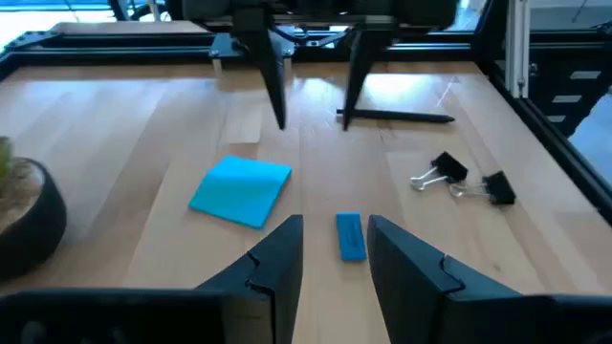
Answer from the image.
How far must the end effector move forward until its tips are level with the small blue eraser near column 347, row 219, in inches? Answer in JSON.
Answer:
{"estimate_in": 6}
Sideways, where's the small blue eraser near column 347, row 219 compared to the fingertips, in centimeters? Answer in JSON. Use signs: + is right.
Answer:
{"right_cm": 2}
